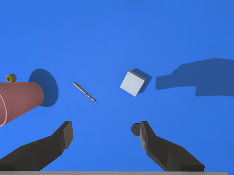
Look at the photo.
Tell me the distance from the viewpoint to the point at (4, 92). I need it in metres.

0.22

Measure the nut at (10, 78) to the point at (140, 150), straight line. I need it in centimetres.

35

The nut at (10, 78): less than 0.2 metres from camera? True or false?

False.

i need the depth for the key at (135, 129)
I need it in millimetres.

226

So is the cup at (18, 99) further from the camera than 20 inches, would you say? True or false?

False.

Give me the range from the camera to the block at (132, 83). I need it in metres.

0.20

